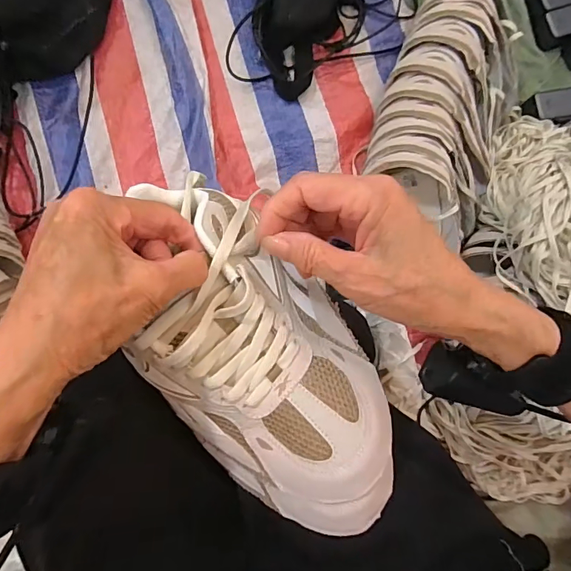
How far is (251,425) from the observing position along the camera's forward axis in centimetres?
28.7

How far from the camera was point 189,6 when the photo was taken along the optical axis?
2.412 ft

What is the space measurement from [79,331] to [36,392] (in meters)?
0.03

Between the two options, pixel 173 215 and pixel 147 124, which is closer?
pixel 173 215

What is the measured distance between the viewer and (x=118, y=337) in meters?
0.21

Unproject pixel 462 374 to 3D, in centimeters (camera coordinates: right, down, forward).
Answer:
(11.5, 5.7, 27.9)

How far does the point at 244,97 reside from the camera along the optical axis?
2.452 ft

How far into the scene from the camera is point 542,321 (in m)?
0.23

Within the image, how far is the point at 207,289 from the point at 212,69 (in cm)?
62.0

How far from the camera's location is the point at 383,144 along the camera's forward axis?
2.184 ft

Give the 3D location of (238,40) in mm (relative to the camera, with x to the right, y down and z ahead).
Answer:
(-85, -447, 751)

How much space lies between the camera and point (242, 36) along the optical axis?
2.479ft

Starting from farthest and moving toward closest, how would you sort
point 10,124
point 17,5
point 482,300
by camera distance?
point 10,124
point 17,5
point 482,300

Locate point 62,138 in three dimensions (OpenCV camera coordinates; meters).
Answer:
(-0.383, -0.255, 0.729)

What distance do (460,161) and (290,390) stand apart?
521 mm

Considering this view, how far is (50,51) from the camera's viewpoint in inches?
28.09

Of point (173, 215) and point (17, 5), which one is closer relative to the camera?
point (173, 215)

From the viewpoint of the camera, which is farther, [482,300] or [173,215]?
[173,215]

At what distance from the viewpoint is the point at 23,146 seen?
0.71m

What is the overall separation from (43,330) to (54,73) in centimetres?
73.4

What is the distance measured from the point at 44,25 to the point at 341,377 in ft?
2.42

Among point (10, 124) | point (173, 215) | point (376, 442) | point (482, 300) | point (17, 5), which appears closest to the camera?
point (482, 300)

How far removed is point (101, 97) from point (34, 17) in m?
0.14
